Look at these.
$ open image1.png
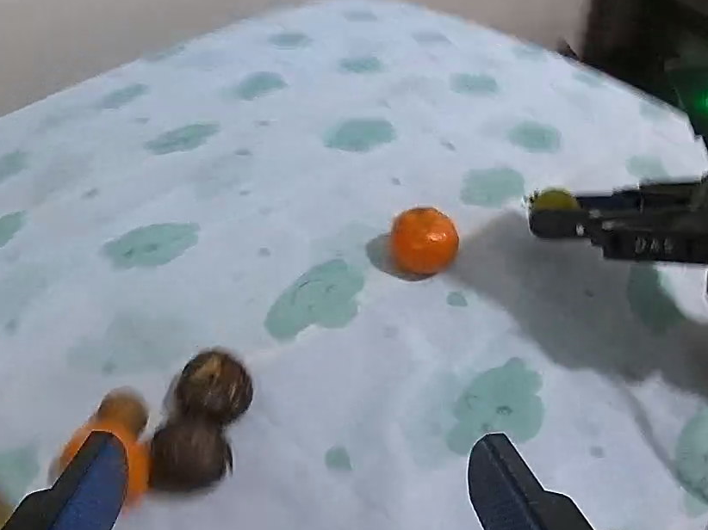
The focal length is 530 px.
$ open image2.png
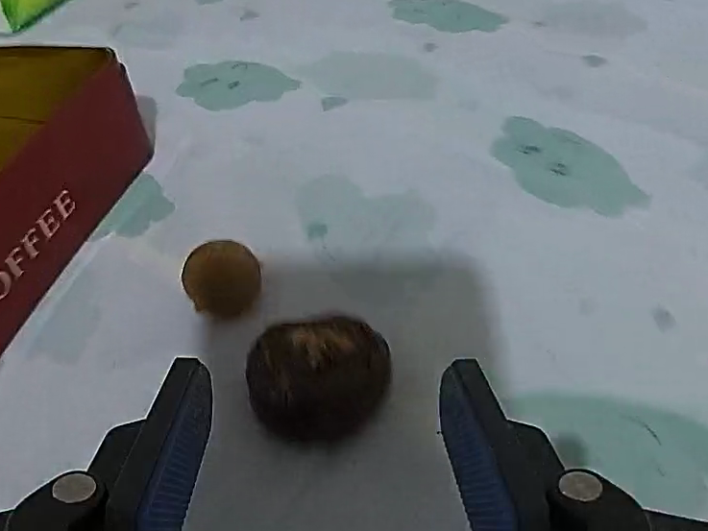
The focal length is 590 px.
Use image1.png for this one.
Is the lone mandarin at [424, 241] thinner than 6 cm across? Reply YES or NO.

YES

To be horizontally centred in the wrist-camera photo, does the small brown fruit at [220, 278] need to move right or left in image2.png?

Right

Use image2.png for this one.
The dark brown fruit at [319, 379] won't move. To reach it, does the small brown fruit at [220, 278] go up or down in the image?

Down

